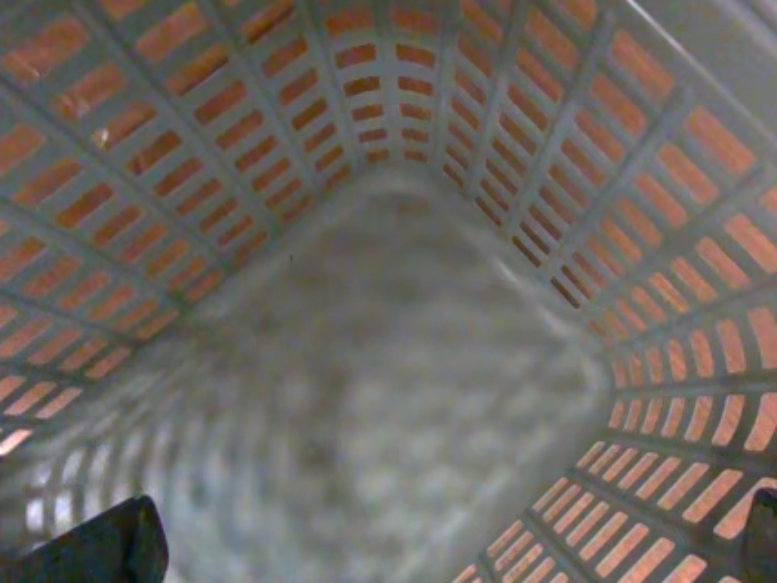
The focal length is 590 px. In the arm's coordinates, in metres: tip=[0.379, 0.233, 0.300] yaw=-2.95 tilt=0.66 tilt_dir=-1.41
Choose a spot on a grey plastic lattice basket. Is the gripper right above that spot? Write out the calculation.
Grey plastic lattice basket: at (745, 204)
Going straight down, the gripper lands at: (444, 461)
Gap right in the picture ≈ 0.096 m
Gap up in the picture ≈ 0.091 m
Picture right, in the arm's axes = (cos(yaw), sin(yaw)) = (cos(-2.95), sin(-2.95)) = (-0.982, -0.190)
Picture up, in the arm's axes = (-sin(yaw), cos(yaw)) = (0.190, -0.982)
Move = gap right × picture right + gap up × picture up = 0.096 × (-0.982, -0.190) + 0.091 × (0.190, -0.982) = (-0.077, -0.108) m
New position = tip + move = (0.379, 0.233) + (-0.077, -0.108) = (0.302, 0.125) m
Distance to move = √((-0.077)² + (-0.108)²) = 0.133 m
Lined up (within 0.02 m)? 0.133 ≥ 0.02, so no
